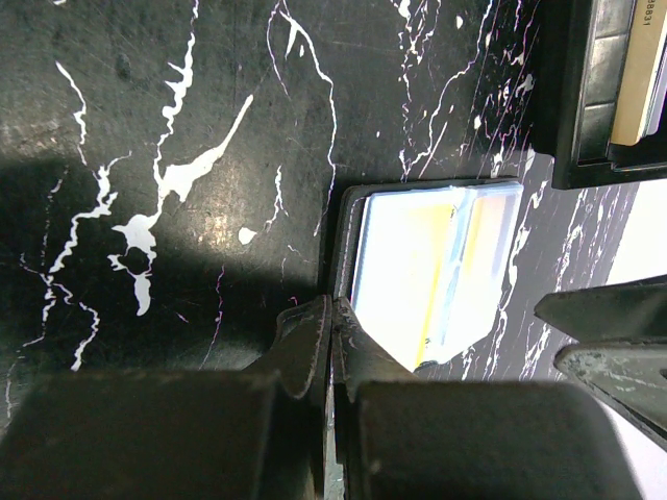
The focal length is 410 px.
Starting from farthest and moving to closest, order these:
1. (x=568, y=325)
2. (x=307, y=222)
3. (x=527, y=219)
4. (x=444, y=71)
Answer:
1. (x=527, y=219)
2. (x=568, y=325)
3. (x=444, y=71)
4. (x=307, y=222)

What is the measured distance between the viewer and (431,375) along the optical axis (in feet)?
0.805

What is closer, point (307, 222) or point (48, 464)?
point (48, 464)

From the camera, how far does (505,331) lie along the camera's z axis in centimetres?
32.1

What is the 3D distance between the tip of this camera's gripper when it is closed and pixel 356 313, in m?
0.015

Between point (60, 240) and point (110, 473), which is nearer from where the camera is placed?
point (110, 473)

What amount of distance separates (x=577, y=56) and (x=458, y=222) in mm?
98

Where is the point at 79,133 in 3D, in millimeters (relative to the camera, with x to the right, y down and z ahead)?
(-53, -25, 84)

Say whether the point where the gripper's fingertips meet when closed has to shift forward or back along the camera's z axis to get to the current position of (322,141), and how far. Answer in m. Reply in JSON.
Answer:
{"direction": "back", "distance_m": 0.018}

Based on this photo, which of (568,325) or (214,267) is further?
(568,325)

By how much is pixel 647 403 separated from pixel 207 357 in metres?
0.167

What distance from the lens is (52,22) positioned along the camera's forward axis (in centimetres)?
7.6

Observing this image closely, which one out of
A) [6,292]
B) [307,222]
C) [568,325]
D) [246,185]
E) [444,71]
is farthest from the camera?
[568,325]

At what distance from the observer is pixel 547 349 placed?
0.445 metres

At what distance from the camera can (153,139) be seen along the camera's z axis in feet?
0.311

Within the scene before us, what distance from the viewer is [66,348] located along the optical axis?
0.094 metres

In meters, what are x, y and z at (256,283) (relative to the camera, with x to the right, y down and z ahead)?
(-0.025, 0.010, 0.129)

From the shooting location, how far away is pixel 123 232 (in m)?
0.096

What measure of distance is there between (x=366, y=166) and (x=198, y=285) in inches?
2.91

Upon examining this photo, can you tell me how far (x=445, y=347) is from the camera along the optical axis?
232mm

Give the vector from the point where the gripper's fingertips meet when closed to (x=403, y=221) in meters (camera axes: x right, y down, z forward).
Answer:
(0.029, -0.032, 0.013)

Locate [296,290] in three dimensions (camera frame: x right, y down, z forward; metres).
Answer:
(-0.013, 0.013, 0.143)

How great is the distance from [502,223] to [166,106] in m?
0.199

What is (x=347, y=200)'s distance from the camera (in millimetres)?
142

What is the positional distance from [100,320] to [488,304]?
8.97 inches

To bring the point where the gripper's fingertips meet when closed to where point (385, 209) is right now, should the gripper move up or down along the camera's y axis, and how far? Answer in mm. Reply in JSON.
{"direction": "up", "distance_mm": 36}
